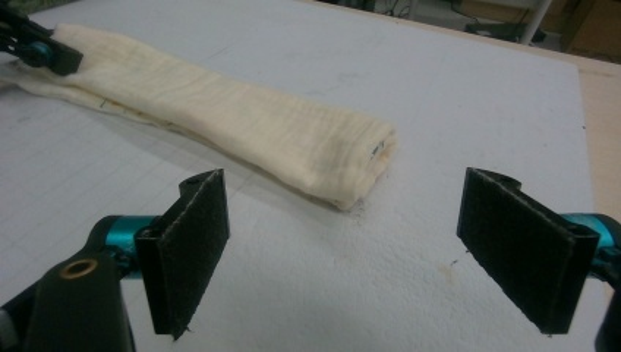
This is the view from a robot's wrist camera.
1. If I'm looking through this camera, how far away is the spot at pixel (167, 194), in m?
0.192 m
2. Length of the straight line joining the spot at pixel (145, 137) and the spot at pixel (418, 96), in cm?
22.2 cm
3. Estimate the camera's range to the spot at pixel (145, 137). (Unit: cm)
22.9 cm
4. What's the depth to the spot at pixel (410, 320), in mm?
144 mm
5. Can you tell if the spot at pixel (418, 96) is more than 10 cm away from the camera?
Yep
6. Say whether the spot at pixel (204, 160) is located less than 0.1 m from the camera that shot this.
Nope
